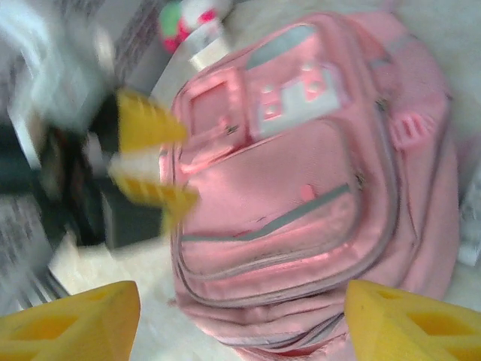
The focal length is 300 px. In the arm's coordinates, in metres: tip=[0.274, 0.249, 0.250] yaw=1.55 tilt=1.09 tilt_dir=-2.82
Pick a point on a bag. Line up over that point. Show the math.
Bag: pixel (318, 157)
Spot straight below the gripper: (370, 330)
Error right in the picture ≈ -0.012 m
Error up in the picture ≈ 0.158 m
Picture right, in the arm's axes = (cos(yaw), sin(yaw)) = (cos(1.55), sin(1.55)) = (0.021, 1.000)
Picture up, in the arm's axes = (-sin(yaw), cos(yaw)) = (-1.000, 0.021)
Move = error right · picture right + error up · picture up = -0.012 · (0.021, 1.000) + 0.158 · (-1.000, 0.021) = (-0.158, -0.009) m
New position = tip + move = (0.274, 0.249) + (-0.158, -0.009) = (0.116, 0.240) m
Distance to move = √((-0.158)² + (-0.009)²) = 0.158 m
Lined up before the move (within 0.02 m)? 0.158 ≥ 0.02, so no
